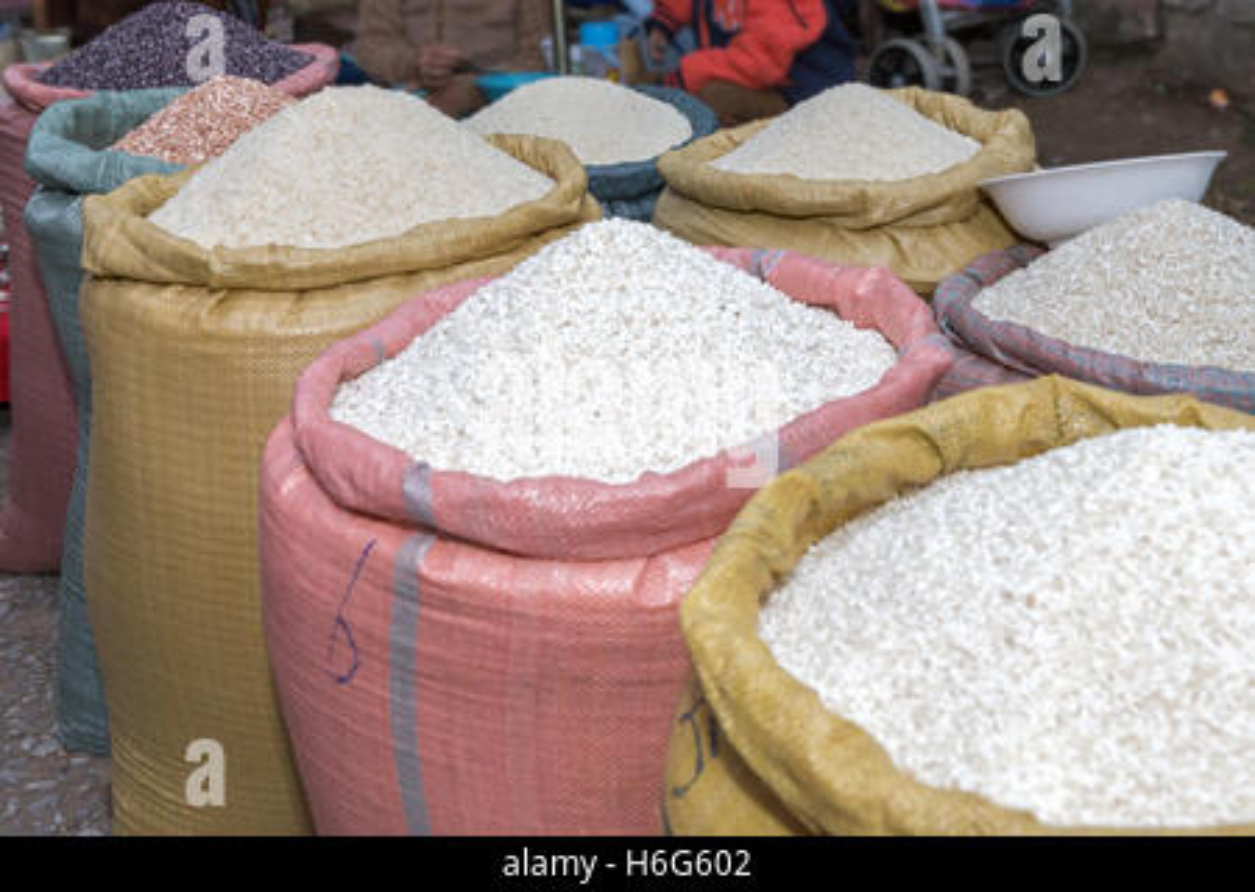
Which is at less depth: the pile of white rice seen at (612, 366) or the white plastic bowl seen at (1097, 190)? the pile of white rice
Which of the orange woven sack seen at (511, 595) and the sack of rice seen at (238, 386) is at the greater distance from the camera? the sack of rice
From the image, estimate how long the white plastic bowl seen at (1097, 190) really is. 0.23 m
